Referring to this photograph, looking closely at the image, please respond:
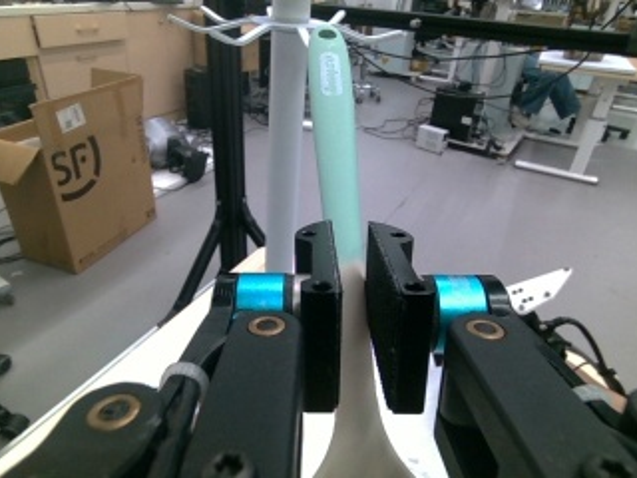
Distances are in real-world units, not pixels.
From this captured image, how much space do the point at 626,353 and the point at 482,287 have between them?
1.864 metres

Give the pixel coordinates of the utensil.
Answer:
(333,120)

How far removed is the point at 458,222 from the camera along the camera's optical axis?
7.665 feet

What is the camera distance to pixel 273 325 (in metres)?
0.070

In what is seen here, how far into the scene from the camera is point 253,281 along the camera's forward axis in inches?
3.35

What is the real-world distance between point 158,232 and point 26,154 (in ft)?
2.254

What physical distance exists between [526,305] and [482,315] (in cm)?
43.8

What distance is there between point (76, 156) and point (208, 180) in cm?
99.8

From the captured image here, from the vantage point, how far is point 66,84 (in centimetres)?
246.3

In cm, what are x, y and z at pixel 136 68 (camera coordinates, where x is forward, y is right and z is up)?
(289.4, -123.8, 115.6)

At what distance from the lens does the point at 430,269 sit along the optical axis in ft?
6.327

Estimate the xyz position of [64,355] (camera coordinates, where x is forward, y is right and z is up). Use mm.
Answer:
(1328, -796, -366)

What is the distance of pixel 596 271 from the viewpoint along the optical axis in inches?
79.10

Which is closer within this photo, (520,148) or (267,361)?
(267,361)

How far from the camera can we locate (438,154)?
10.601 feet

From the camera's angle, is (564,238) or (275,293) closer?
(275,293)

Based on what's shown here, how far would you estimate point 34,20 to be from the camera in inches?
87.05

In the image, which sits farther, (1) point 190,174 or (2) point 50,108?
(1) point 190,174
